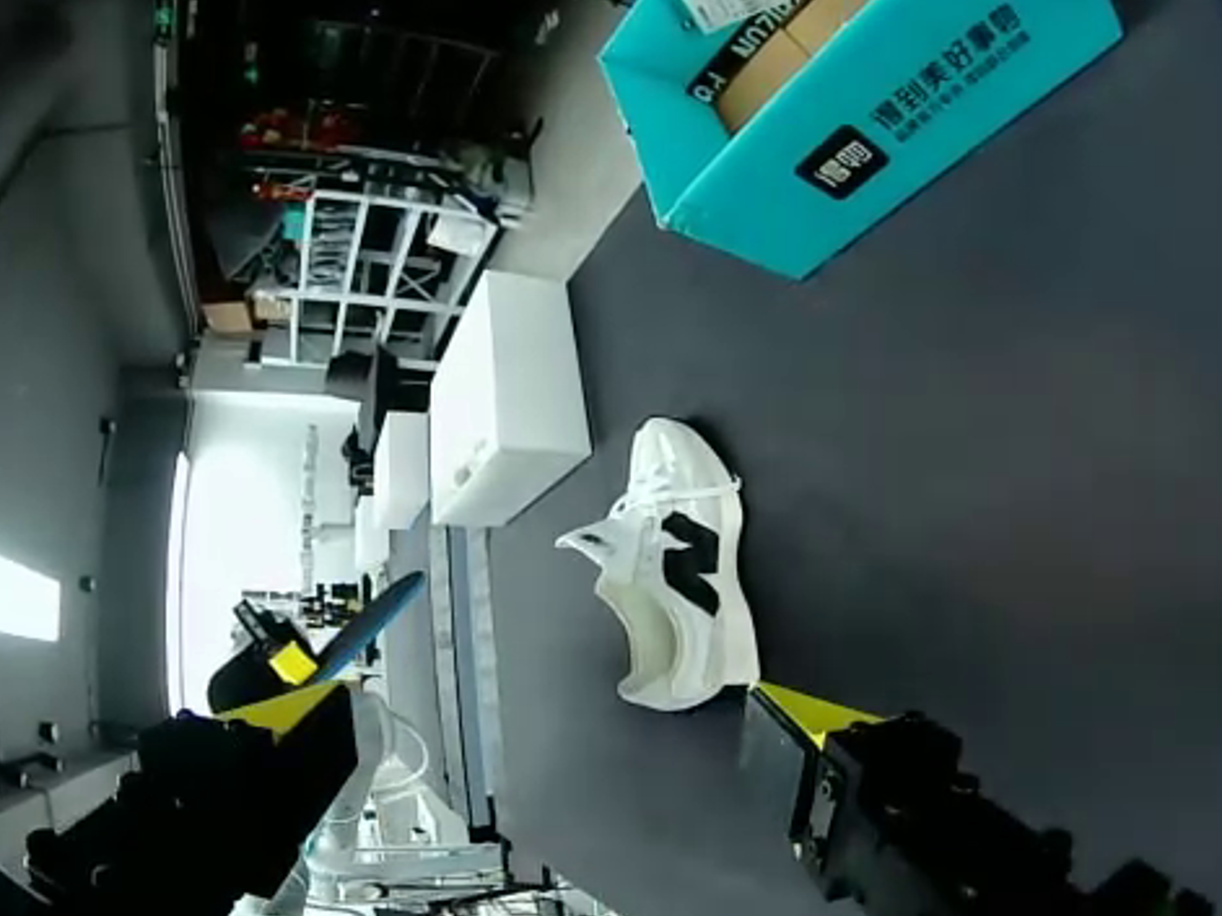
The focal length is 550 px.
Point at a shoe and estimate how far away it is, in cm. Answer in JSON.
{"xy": [662, 548], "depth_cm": 47.3}
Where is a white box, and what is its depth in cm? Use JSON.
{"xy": [507, 400], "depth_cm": 72.2}
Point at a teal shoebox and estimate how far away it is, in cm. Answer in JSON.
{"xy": [797, 167], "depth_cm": 29.2}
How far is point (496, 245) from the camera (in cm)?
376.3
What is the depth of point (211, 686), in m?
0.385
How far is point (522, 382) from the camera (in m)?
0.742
